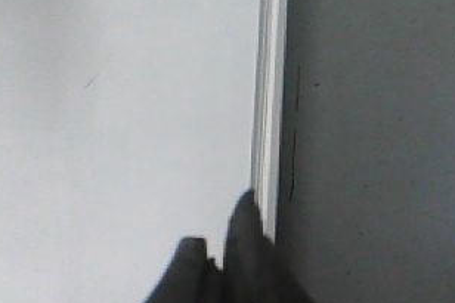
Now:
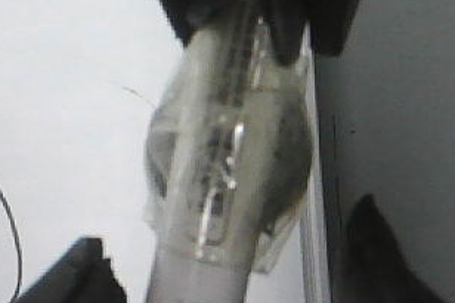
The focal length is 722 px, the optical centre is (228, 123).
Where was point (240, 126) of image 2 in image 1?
moved
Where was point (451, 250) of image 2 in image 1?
[401, 215]
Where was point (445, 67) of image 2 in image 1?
[420, 27]
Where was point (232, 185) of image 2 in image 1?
moved
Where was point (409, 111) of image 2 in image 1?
[378, 69]
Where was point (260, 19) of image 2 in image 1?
moved
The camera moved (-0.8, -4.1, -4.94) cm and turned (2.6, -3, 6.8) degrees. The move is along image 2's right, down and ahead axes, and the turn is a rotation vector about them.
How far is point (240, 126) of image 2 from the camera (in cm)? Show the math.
Match in image 1: it moved, so can't triangulate
Depth by eye ~ 10.1 cm
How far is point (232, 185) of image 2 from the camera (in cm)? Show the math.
Match in image 1: it moved, so can't triangulate
Depth by eye ~ 9.9 cm
